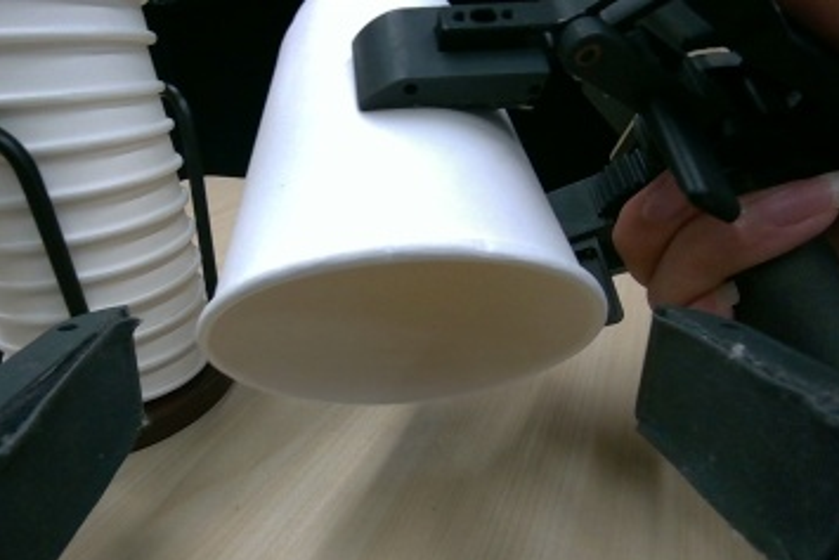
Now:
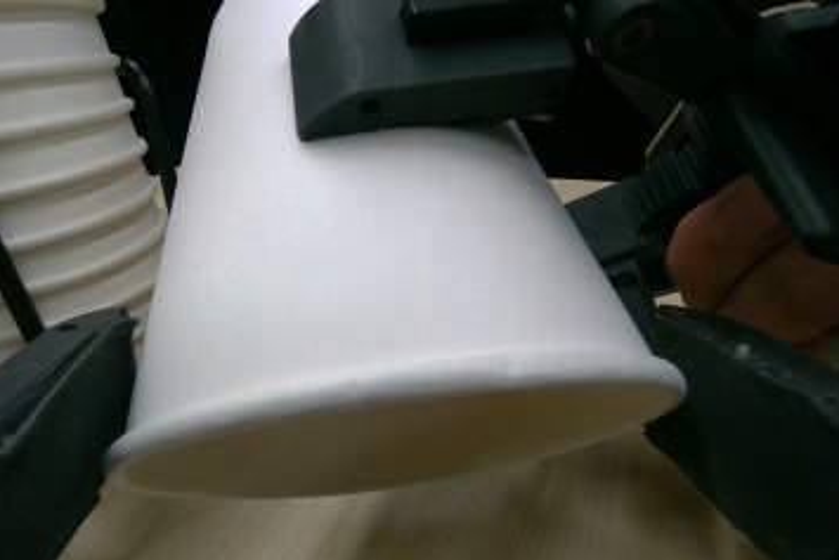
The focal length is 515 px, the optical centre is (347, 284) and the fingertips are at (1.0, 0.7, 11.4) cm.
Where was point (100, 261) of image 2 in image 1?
[139, 258]
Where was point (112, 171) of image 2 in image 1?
[154, 181]
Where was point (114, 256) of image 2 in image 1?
[151, 254]
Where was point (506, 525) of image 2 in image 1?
[491, 481]
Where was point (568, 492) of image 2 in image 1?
[544, 456]
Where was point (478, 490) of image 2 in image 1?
[469, 452]
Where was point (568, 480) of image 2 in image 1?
[544, 448]
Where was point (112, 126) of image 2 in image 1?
[156, 142]
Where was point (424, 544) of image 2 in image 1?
[419, 498]
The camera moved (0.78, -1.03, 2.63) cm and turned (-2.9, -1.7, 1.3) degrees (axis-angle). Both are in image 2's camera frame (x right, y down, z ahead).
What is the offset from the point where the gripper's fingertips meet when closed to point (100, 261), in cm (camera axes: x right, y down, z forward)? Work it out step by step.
In image 1: (139, 258)
Lens distortion: small
Corrected for the turn = (139, 258) rotated by (2.9, 1.7, -1.3) degrees = (155, 237)
Disparity in x = 155 - 100 = 55 px
Pixels from centre = 155 - 347 = -192 px
Depth = (focal length * move right - pixels from centre * move ahead) / disparity = (515 * 0.78 - (-192) * 2.63) / 55 = (401.7 - (-504.96)) / 55 = 906.66 / 55 = 16.5 cm
Right of the camera = (x - centre x) * depth / focal length = (100 - 347) * 16.5 / 515 = -7.9 cm
Down from the camera = (y - centre y) * depth / focal length = (261 - 284) * 16.5 / 515 = -0.7 cm
Offset = (right, down, depth) - fingertips = (-7.9, -0.7, 16.5) - (1.0, 0.7, 11.4) = (-8.9, -1.4, 5.1) cm
Between the fingers? no
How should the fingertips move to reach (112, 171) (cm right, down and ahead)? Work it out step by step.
In image 1: (154, 181)
Lens distortion: small
Corrected for the turn = (154, 181) rotated by (2.9, 1.7, -1.3) degrees = (167, 159)
Disparity in x = 167 - 112 = 55 px
Pixels from centre = 167 - 347 = -180 px
Depth = (focal length * move right - pixels from centre * move ahead) / disparity = (515 * 0.78 - (-180) * 2.63) / 55 = (401.7 - (-473.4)) / 55 = 875.1 / 55 = 15.9 cm
Right of the camera = (x - centre x) * depth / focal length = (112 - 347) * 15.9 / 515 = -7.3 cm
Down from the camera = (y - centre y) * depth / focal length = (171 - 284) * 15.9 / 515 = -3.5 cm
Offset = (right, down, depth) - fingertips = (-7.3, -3.5, 15.9) - (1.0, 0.7, 11.4) = (-8.3, -4.2, 4.5) cm
Between the fingers? no
